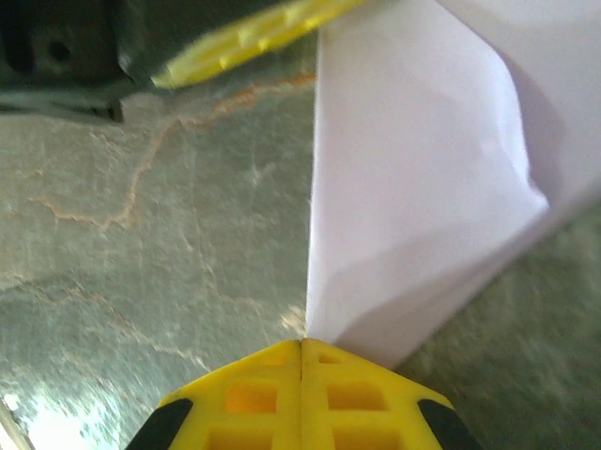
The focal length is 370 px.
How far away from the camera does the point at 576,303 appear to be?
66 millimetres

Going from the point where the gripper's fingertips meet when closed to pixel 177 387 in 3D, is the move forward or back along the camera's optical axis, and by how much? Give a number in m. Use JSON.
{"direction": "forward", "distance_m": 0.028}

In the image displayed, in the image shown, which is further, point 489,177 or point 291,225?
point 291,225

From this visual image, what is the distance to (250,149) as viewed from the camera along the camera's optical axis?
0.110m

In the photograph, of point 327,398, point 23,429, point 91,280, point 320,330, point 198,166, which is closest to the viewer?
point 327,398

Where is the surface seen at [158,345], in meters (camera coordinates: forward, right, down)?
(0.128, -0.051, 0.043)

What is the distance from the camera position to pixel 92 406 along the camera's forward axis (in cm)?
14.9

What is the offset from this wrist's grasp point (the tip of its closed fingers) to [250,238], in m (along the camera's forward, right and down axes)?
(0.015, -0.016, -0.030)

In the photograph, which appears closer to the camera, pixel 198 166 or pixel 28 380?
pixel 198 166

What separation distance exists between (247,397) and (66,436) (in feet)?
0.456

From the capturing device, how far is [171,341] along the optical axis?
124 mm

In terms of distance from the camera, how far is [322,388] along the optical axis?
68 mm

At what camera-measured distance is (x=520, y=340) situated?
0.070 metres

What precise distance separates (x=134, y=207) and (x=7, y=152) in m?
0.132

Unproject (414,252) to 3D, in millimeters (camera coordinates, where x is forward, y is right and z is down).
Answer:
(82, 25, 7)

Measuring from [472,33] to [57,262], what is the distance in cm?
18.8

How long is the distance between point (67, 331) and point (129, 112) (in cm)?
10.1

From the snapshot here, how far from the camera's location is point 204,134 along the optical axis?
0.398 ft

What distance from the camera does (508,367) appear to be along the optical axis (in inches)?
2.79

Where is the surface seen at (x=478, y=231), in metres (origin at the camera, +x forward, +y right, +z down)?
(0.075, 0.036, 0.002)

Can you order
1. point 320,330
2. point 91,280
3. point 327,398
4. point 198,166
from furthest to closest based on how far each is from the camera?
point 91,280
point 198,166
point 320,330
point 327,398

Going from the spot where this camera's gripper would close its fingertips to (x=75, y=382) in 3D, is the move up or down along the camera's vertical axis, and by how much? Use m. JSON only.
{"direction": "down", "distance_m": 0.034}

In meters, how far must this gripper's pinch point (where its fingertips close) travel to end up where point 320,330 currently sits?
0.008

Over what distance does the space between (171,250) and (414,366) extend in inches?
3.42

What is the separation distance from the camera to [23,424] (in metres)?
0.179

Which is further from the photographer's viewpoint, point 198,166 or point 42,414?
point 42,414

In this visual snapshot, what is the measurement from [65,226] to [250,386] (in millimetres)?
143
